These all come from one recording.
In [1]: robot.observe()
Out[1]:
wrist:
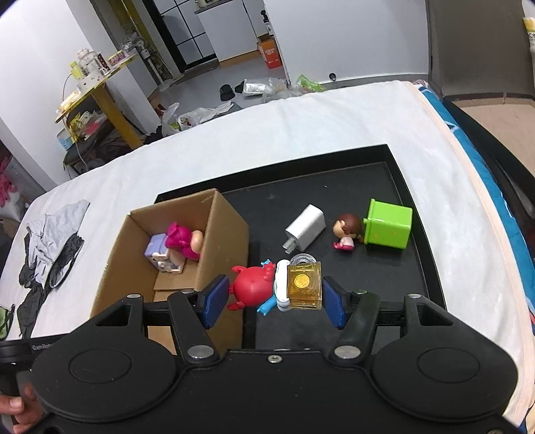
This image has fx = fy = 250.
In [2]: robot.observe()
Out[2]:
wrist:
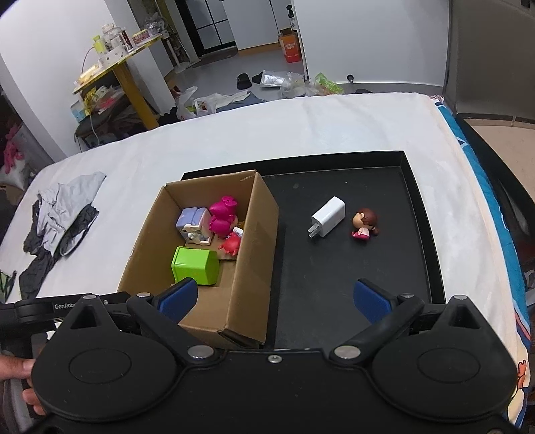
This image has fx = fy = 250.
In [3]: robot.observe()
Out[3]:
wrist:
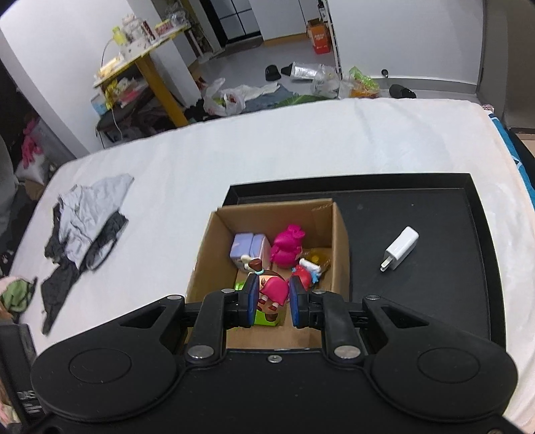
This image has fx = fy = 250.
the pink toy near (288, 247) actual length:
5.7 cm
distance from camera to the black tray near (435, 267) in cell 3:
27.4 cm
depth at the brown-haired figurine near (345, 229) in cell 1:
26.3 cm
